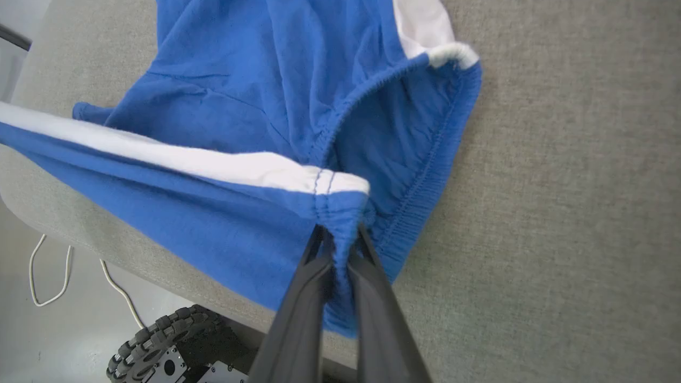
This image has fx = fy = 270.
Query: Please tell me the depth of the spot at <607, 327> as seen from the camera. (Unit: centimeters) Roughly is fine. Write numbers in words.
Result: twelve centimetres
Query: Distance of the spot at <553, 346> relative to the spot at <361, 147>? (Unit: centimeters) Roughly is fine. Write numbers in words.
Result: thirteen centimetres
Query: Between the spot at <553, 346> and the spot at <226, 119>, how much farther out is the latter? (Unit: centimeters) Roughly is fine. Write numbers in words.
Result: six centimetres
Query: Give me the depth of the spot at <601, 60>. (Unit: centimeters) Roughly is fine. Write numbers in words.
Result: twelve centimetres
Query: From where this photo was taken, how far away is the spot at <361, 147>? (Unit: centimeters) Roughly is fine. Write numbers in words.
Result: fourteen centimetres
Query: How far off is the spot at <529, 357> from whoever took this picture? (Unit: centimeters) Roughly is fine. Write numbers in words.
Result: thirteen centimetres
